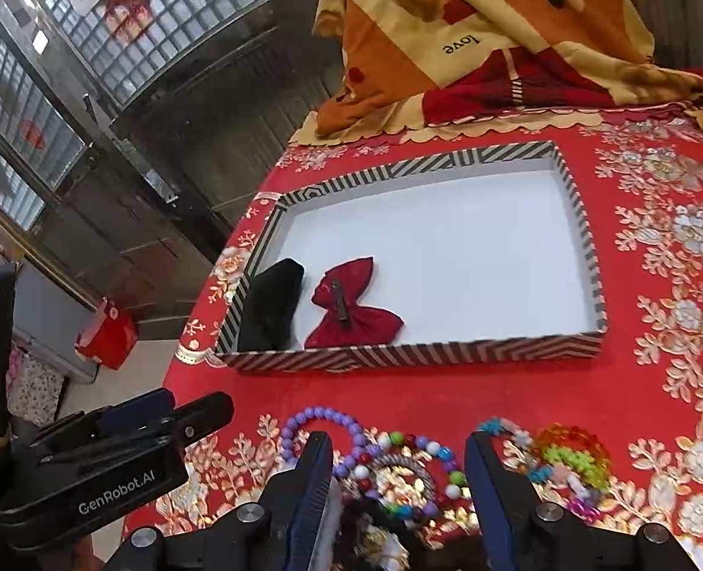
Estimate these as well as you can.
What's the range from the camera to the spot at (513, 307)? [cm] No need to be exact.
26cm
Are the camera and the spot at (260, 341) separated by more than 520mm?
no
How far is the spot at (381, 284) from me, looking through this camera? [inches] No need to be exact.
13in
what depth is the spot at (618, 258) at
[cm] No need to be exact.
25cm
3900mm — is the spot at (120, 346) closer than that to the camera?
yes
